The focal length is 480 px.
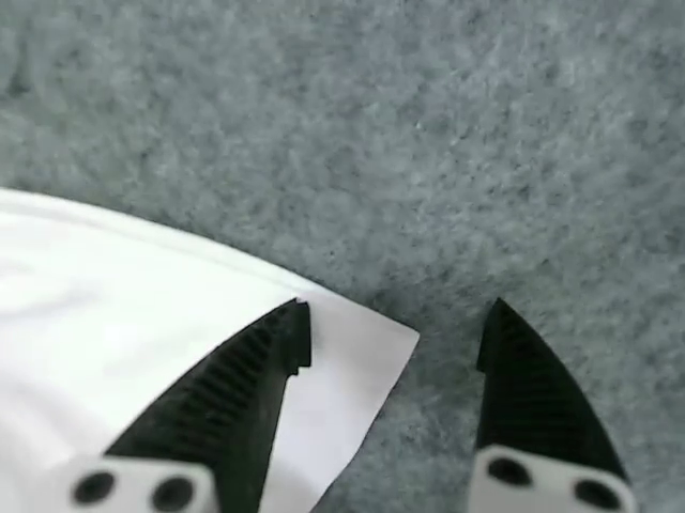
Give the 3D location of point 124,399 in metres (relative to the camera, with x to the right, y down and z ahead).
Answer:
(-0.059, 0.042, 0.136)

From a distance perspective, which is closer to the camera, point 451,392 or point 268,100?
point 268,100

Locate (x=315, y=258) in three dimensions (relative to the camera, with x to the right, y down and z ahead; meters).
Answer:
(-0.005, 0.002, 0.123)

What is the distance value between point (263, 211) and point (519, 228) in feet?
0.209

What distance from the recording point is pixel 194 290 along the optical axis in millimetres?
124

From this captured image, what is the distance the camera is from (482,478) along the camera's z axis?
0.240ft

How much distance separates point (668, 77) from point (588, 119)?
0.062 ft

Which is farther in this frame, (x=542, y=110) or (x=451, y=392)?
(x=451, y=392)

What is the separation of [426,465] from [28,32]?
0.153 meters

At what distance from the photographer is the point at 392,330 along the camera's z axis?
0.132 metres

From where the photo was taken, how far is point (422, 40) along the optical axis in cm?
10.5

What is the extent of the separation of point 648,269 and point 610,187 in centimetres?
2.6

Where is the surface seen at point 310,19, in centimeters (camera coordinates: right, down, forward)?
(-0.5, -4.9, 10.3)

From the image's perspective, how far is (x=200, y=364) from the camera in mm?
103

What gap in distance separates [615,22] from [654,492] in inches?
5.73

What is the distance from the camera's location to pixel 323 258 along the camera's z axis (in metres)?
0.123

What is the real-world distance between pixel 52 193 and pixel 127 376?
52mm

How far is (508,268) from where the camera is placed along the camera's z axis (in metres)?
0.126

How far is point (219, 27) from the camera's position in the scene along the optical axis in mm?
103

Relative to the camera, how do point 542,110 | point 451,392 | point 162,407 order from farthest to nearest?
point 451,392 → point 542,110 → point 162,407

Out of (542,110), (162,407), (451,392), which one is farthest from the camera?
(451,392)

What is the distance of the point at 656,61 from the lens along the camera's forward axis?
0.108m

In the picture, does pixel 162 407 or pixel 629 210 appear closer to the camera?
pixel 162 407
